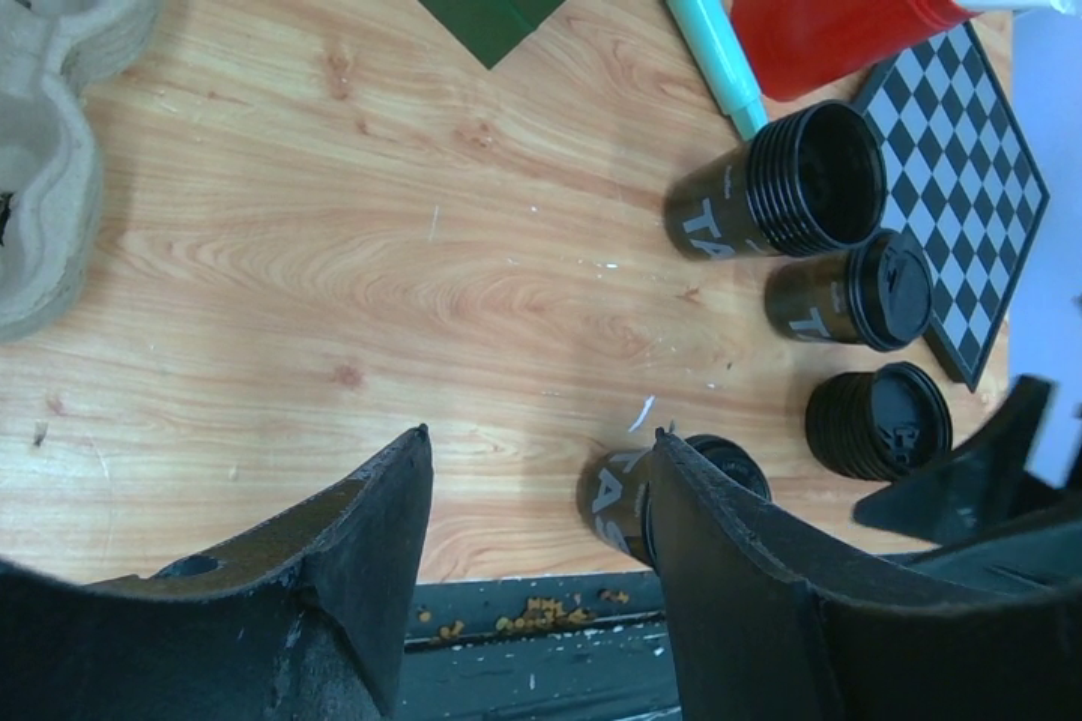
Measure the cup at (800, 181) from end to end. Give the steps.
True size ~ 14.4 cm
Edges: (664, 205), (884, 167)
Size in the image = sqrt((884 - 664)**2 + (205 - 167)**2) = 223 px
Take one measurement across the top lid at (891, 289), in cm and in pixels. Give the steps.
True size ~ 8.2 cm
Edges: (887, 231), (895, 348)
Size in the image = sqrt((895 - 887)**2 + (348 - 231)**2) = 117 px
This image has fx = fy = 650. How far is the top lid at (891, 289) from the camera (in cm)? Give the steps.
Depth = focal length * true size / size in the image = 650 * 8.2 / 117 = 45.6 cm
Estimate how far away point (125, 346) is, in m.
0.305
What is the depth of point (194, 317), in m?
0.320
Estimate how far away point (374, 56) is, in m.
0.373
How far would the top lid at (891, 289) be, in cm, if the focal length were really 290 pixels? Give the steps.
Depth = focal length * true size / size in the image = 290 * 8.2 / 117 = 20.3 cm
